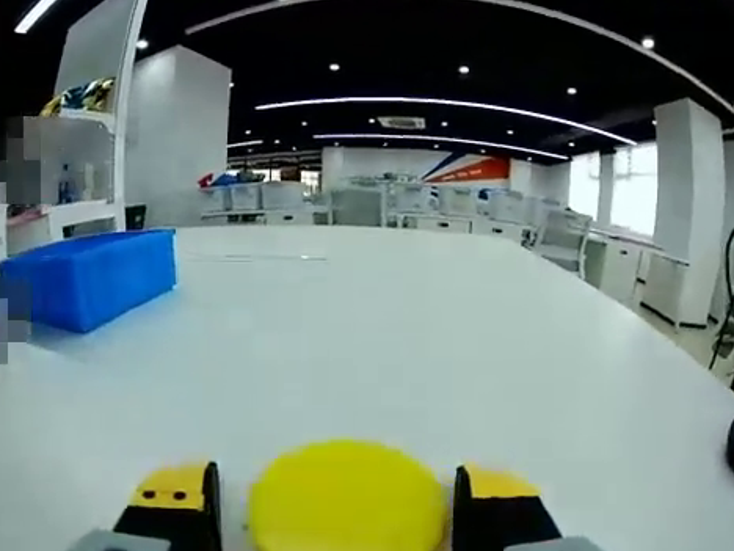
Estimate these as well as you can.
Depth-wise, pixel x=399, y=96 exceeds pixel x=268, y=382 by 15.0ft.
Pixel x=494, y=229 has a depth from the camera of 7.7ft.
Measured from the camera, pixel x=457, y=451 is 0.4ft away.
Pixel x=369, y=255 is at a depth of 2.0ft.
The Euclidean distance from pixel x=268, y=382 to pixel x=494, y=229 measures 8.0ft.
The segment joining pixel x=399, y=96 and pixel x=588, y=162 has a length of 12.5ft.
